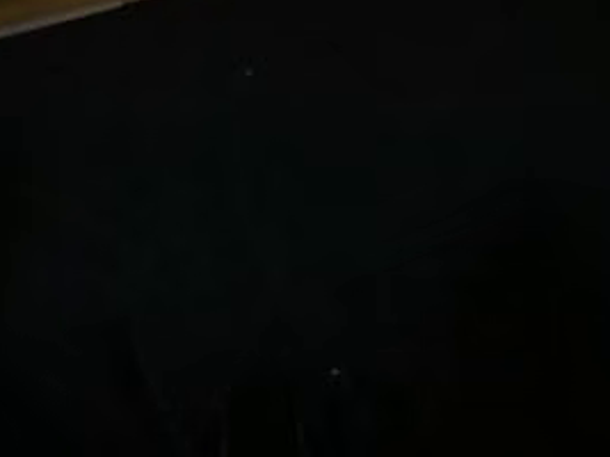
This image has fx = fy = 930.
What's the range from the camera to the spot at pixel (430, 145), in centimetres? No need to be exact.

75

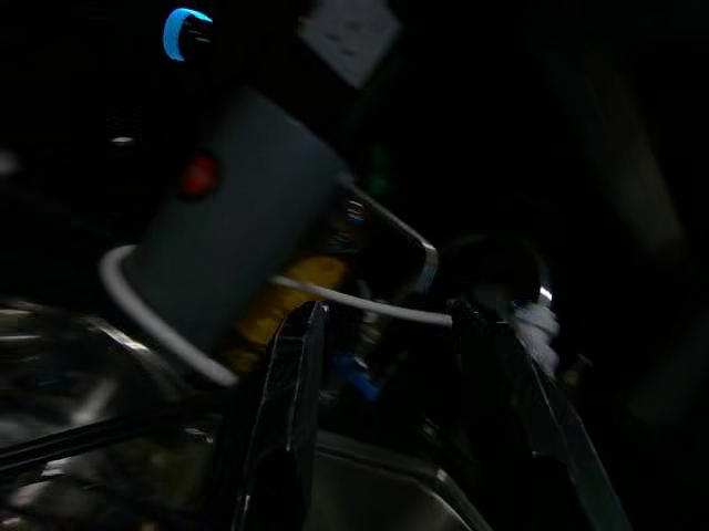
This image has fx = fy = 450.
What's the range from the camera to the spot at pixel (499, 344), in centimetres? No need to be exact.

8

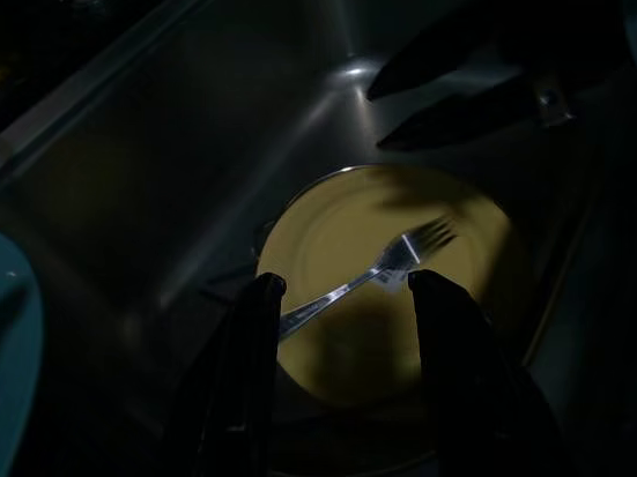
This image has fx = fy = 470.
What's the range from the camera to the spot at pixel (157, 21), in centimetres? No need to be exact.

39

